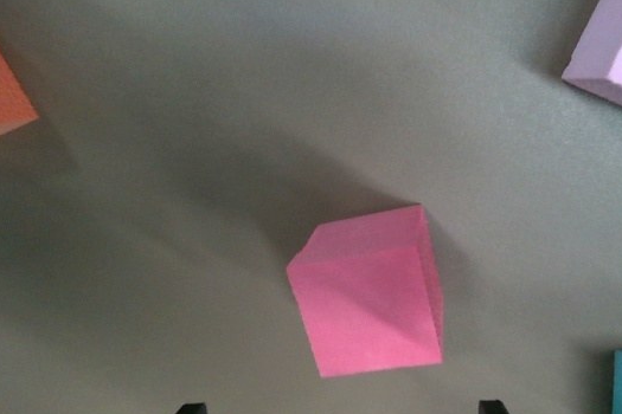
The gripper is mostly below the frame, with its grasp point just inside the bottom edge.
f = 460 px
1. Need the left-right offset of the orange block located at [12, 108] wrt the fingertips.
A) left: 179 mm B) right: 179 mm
A) left: 179 mm
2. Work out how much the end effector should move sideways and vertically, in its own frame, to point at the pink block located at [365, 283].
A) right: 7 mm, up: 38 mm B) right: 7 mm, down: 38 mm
A) right: 7 mm, up: 38 mm
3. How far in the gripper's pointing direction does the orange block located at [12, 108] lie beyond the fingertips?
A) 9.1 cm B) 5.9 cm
A) 9.1 cm
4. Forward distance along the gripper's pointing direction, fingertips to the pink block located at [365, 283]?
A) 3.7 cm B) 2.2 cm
A) 3.7 cm
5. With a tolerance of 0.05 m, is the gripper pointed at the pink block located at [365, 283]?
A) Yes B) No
A) Yes
